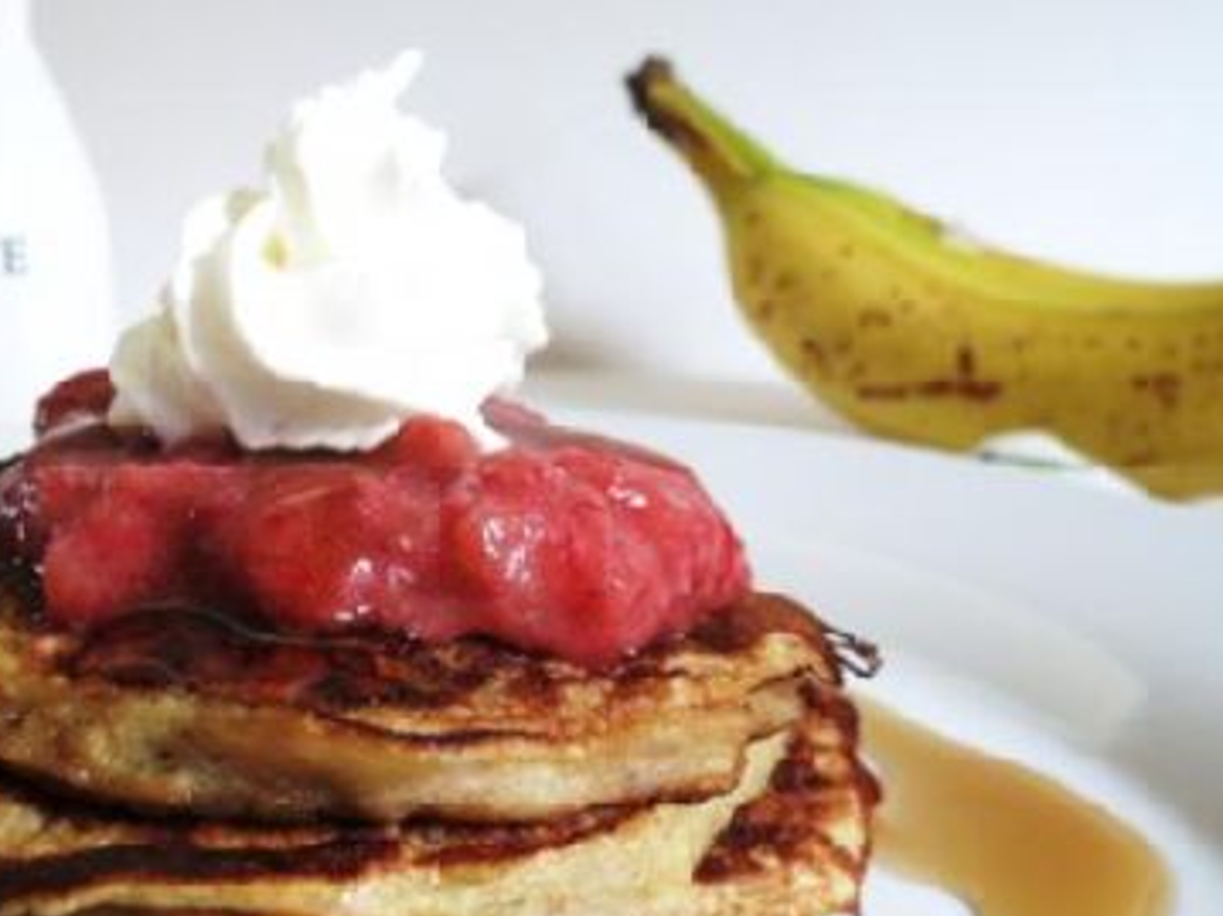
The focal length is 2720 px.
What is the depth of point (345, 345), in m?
0.290
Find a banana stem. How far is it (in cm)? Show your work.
Location: (696, 131)
Endpoints: (635, 73), (751, 182)
Size in pixels = sqrt((751 - 635)**2 + (182 - 73)**2) = 159 px
Physical size ~ 2.7 cm
Distance from the camera = focal length * physical size / size in pixels = 2720 * 2.7 / 159 = 46.2 cm
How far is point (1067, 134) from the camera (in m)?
0.516
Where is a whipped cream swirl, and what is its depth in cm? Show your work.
Location: (335, 291)
Endpoints: (114, 420), (485, 206)
Size in pixels = sqrt((485 - 114)**2 + (420 - 206)**2) = 428 px
Physical size ~ 4.6 cm
Distance from the camera = focal length * physical size / size in pixels = 2720 * 4.6 / 428 = 29.2 cm
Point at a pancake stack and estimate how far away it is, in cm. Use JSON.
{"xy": [311, 846], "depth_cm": 25.6}
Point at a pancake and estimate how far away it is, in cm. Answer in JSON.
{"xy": [342, 880], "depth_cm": 25.2}
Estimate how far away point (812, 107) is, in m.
0.518
